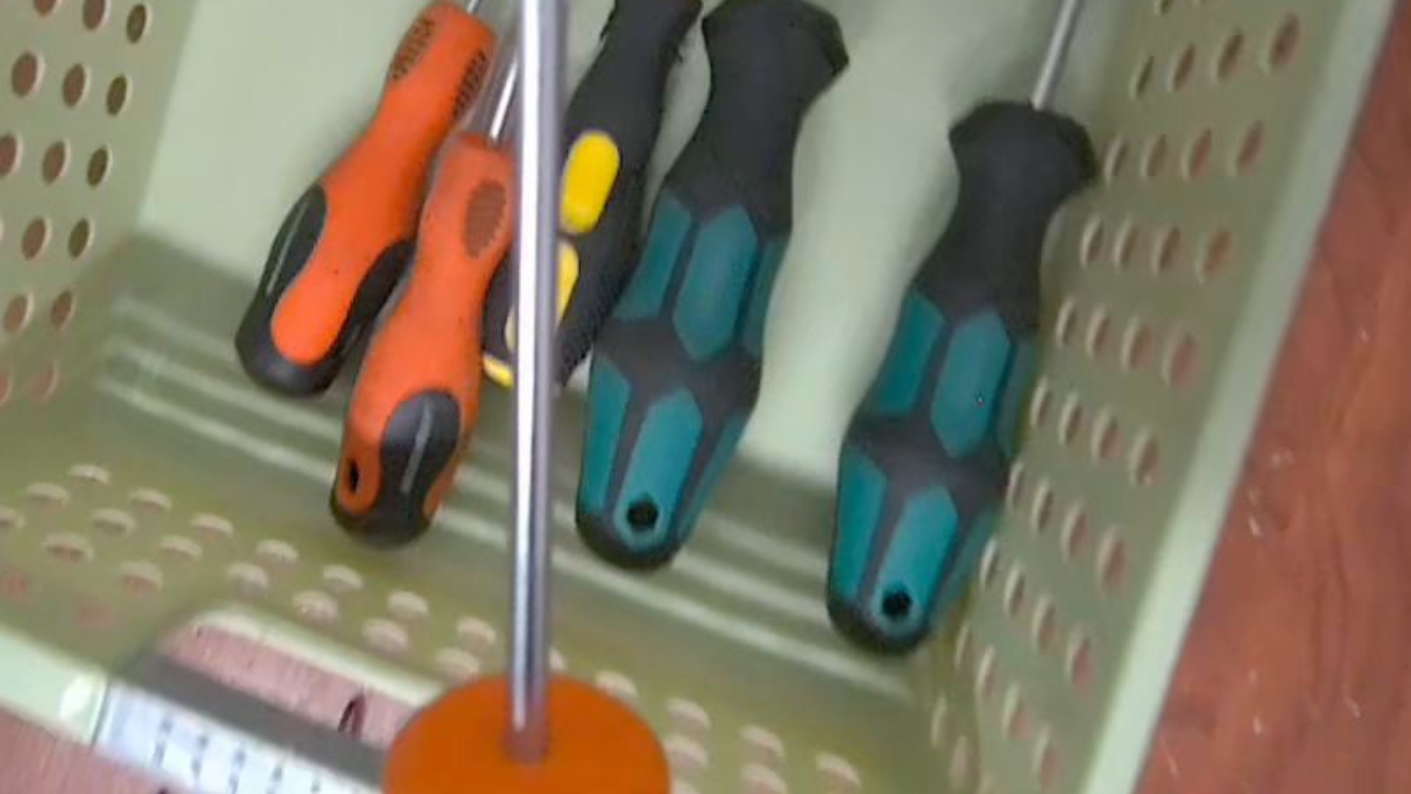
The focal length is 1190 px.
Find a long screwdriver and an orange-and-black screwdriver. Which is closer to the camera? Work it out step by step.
Long screwdriver: at (926, 462), depth ≈ 21.6 cm
Orange-and-black screwdriver: at (338, 250), depth ≈ 24.1 cm
Comparison: 21.6 < 24.1
Answer: long screwdriver
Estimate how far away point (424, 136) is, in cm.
24.7
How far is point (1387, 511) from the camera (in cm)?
23.4
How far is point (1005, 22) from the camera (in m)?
0.243
